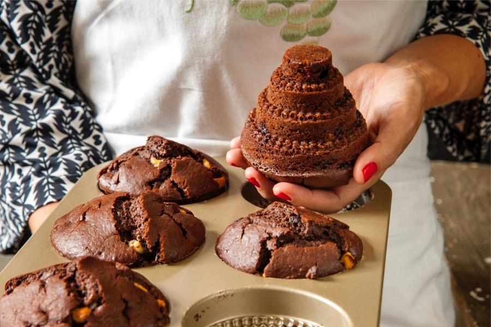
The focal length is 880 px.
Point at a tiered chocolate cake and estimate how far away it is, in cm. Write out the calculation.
Pixel: (305, 123)
Endpoints: (303, 185), (309, 44)
Size in the image = sqrt((309 - 303)^2 + (185 - 44)^2) = 141 px
Real size ≈ 9.3 cm
Depth = focal length * real size / size in the image = 880 * 9.3 / 141 = 58.0 cm
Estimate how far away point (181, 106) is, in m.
0.732
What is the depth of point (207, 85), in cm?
71.6
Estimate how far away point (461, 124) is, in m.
0.791
